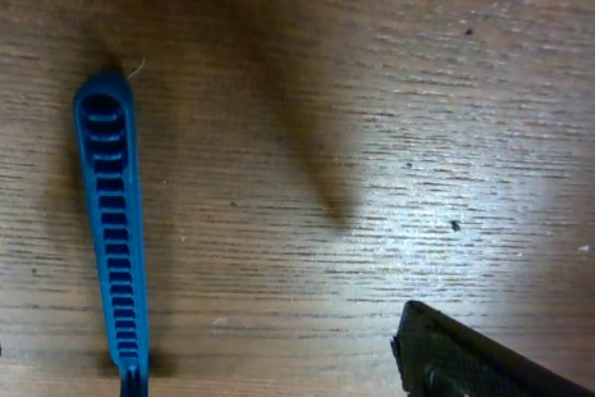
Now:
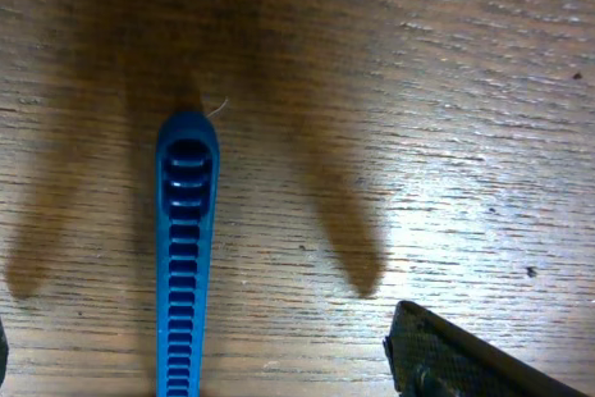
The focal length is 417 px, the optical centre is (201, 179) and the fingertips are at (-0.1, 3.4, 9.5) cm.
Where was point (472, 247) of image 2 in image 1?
[396, 202]
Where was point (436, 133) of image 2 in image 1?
[346, 90]
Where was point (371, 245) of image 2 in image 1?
[300, 201]
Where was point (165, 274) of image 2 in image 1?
[99, 227]
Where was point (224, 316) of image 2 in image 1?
[168, 273]
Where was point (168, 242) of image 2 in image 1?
[96, 195]
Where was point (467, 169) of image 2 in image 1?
[380, 125]
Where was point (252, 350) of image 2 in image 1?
[200, 307]
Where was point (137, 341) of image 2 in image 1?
[91, 298]
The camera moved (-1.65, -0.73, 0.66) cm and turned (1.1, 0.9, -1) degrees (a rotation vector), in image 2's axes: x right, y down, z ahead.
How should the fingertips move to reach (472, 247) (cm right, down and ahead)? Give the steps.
Match in image 1: (396, 202)
Lens distortion: small
Without the rotation = (396, 202) rotated by (-1.1, -0.9, 1) degrees = (388, 213)
Parallax in x = 388 - 472 = -84 px
Pixels from centre = 388 - 201 = 187 px
Depth = (focal length * move right - pixels from centre * move ahead) / parallax = (417 * (-1.65) - 187 * 0.66) / (-84) = (-688.05 - 123.42) / (-84) = -811.47 / (-84) = 9.7 cm
Right of the camera = (x - centre x) * depth / focal length = (472 - 201) * 9.7 / 417 = 6.3 cm
Down from the camera = (y - centre y) * depth / focal length = (247 - 179) * 9.7 / 417 = 1.6 cm
From the fingertips = (right, down, depth) - fingertips = (6.3, 1.6, 9.7) - (-0.1, 3.4, 9.5) = (6.4, -1.8, 0.2) cm
Is that point where the fingertips would close? no
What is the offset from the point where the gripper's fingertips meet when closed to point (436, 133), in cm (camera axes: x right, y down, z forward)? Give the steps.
Match in image 1: (346, 90)
Lens distortion: small
Without the rotation = (346, 90) rotated by (-1.1, -0.9, 1) degrees = (340, 101)
Parallax in x = 340 - 436 = -96 px
Pixels from centre = 340 - 201 = 139 px
Depth = (focal length * move right - pixels from centre * move ahead) / parallax = (417 * (-1.65) - 139 * 0.66) / (-96) = (-688.05 - 91.74) / (-96) = -779.79 / (-96) = 8.1 cm
Right of the camera = (x - centre x) * depth / focal length = (436 - 201) * 8.1 / 417 = 4.6 cm
Down from the camera = (y - centre y) * depth / focal length = (133 - 179) * 8.1 / 417 = -0.9 cm
From the fingertips = (right, down, depth) - fingertips = (4.6, -0.9, 8.1) - (-0.1, 3.4, 9.5) = (4.7, -4.3, -1.4) cm
Is that point where the fingertips would close? no
